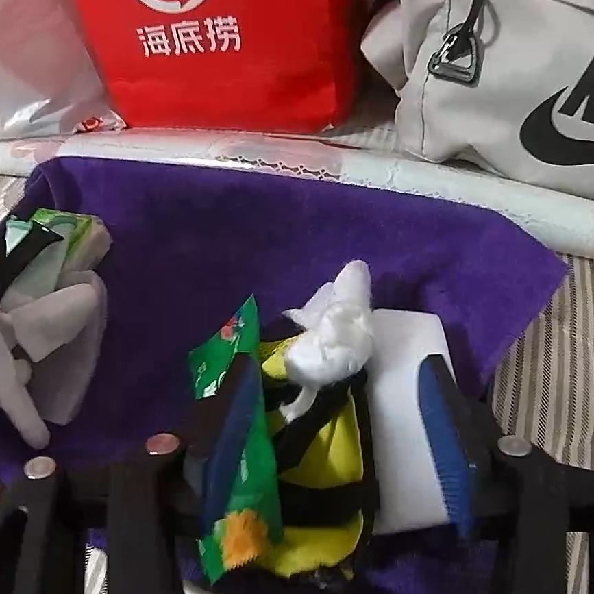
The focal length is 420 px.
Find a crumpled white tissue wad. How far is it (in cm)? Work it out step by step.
Pixel: (337, 340)
Edges: (294, 339), (373, 341)
Size in the image = √((373 - 294)² + (341 - 339)²) = 79 px
Real size ≈ 2.6 cm
Depth = focal length · real size / size in the image = 420 · 2.6 / 79 = 13.8 cm
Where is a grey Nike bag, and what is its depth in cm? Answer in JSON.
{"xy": [590, 66], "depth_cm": 19.4}
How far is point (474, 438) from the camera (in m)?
0.08
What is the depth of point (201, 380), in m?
0.19
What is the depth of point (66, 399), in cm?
18.1
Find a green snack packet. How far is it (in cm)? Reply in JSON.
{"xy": [259, 474], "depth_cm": 11.7}
